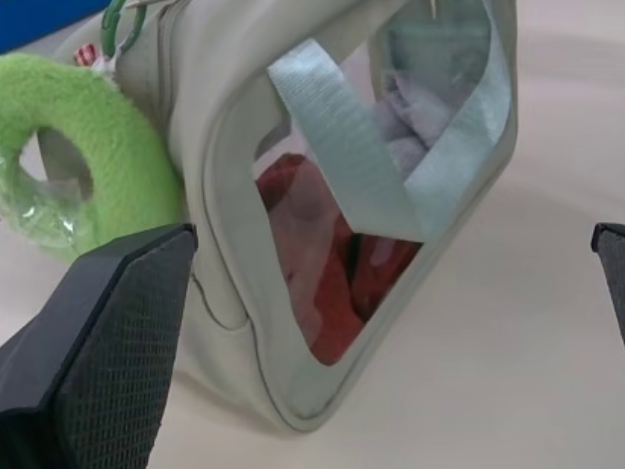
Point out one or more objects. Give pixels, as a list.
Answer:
- fuzzy ring [62,147]

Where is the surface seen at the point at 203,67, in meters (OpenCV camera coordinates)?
(-0.032, -0.050, 0.178)

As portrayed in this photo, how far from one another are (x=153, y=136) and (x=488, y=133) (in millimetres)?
160

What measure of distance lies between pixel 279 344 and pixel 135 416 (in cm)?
13.4

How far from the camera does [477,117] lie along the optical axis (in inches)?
10.78

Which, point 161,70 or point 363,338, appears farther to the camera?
point 363,338

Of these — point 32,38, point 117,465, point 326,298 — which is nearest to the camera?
point 117,465

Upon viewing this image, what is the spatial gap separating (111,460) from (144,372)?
0.040ft

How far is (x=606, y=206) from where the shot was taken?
0.344 m

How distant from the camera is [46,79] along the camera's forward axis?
180 mm

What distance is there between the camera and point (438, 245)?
11.88 inches

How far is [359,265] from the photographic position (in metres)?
0.265

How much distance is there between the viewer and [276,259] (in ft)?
0.652

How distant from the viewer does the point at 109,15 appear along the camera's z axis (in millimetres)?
192

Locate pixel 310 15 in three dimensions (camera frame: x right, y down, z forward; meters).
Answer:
(0.000, -0.068, 0.181)

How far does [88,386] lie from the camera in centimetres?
6.6

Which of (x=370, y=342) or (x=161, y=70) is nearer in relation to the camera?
(x=161, y=70)

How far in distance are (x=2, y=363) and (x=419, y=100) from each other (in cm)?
24.5
